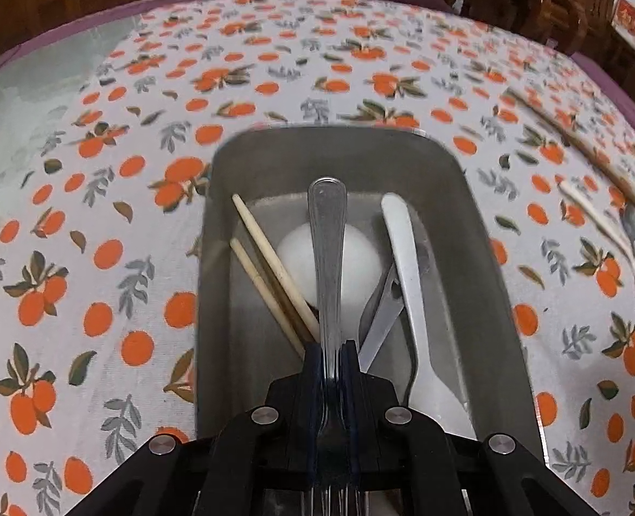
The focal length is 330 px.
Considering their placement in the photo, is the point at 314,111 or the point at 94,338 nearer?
the point at 94,338

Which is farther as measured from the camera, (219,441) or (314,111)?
(314,111)

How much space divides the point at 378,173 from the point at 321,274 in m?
0.08

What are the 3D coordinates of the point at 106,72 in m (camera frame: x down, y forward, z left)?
(-0.218, 0.290, 0.251)

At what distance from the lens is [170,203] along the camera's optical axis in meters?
0.20

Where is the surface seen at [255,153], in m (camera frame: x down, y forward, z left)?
(-0.054, 0.165, 0.032)

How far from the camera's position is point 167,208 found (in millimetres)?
196

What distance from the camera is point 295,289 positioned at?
15.1 cm

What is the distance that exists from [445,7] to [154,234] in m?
1.10

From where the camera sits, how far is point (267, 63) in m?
0.29

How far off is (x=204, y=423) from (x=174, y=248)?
0.11 meters

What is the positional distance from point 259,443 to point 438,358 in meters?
0.12

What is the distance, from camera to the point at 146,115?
244 millimetres

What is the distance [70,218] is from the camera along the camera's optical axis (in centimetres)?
18.8

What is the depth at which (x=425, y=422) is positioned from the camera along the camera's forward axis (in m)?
0.07

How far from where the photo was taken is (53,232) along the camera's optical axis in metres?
0.18

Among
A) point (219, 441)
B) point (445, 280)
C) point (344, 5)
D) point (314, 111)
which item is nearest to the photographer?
point (219, 441)

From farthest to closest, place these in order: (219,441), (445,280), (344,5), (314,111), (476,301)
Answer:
(344,5), (314,111), (445,280), (476,301), (219,441)

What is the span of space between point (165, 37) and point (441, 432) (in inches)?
18.98

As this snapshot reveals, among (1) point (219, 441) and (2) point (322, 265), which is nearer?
(1) point (219, 441)

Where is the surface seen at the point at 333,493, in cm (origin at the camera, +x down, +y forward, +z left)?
(9.4, 10.9, -0.6)

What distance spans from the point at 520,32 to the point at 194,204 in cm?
81.2

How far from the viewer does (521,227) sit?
20.9 centimetres
